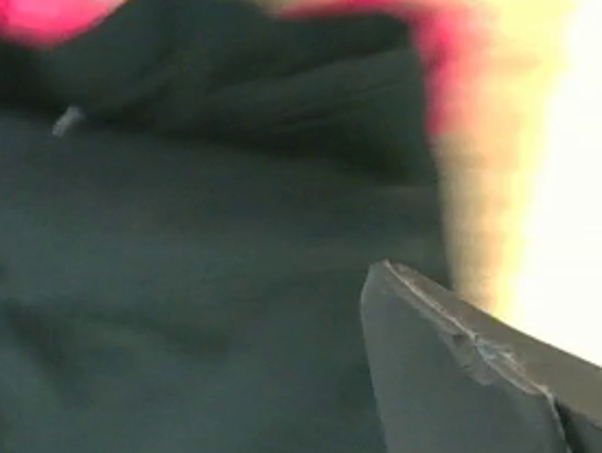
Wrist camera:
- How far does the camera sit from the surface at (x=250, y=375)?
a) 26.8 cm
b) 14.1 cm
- a)
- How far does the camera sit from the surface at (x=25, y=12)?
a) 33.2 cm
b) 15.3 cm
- a)
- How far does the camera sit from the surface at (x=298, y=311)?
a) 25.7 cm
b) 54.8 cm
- a)
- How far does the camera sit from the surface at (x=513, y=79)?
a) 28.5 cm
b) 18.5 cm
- a)
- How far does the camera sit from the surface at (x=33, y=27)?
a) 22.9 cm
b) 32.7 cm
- b)
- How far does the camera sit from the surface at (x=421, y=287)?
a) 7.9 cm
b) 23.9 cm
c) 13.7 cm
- c)
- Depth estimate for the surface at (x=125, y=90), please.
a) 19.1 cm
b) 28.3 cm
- b)
